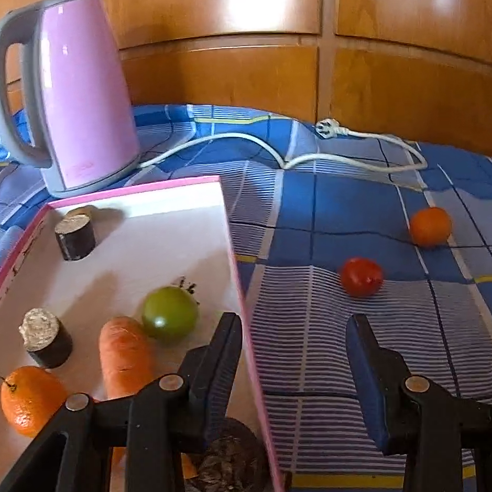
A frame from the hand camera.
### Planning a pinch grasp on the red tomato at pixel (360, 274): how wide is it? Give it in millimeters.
Around 30 mm, I'd say.

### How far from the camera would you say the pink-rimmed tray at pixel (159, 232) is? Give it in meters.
0.263 m or so.

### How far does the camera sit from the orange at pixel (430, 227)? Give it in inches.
Approximately 10.2 in.

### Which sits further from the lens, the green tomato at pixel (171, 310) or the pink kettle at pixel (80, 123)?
The pink kettle, by depth.

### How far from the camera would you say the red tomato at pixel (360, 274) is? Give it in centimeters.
Somewhere near 21.3 cm.

